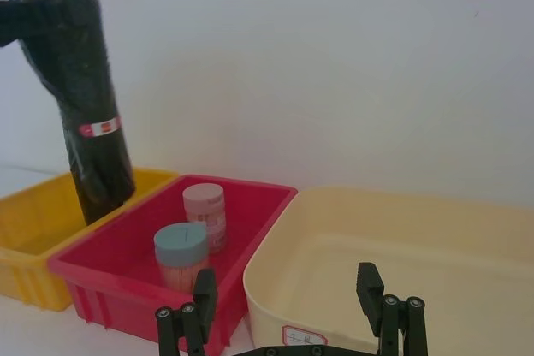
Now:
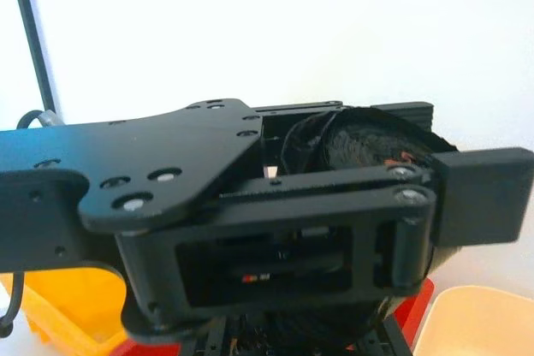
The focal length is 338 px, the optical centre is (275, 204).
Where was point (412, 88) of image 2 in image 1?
[267, 47]
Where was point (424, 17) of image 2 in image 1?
out of view
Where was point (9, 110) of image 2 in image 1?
out of view
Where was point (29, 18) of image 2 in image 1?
out of view
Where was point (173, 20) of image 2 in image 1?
out of view
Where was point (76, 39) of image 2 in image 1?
out of view
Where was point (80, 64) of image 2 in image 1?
out of view
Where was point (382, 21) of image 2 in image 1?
out of view
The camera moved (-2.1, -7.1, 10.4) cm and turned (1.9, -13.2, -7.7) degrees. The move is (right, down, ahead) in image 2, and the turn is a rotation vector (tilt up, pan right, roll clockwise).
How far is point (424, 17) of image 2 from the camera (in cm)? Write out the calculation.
In image 1: out of view, so can't triangulate
Depth ≈ 31.8 cm
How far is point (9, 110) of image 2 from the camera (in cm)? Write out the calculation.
In image 1: out of view, so can't triangulate
Depth ≈ 82.3 cm
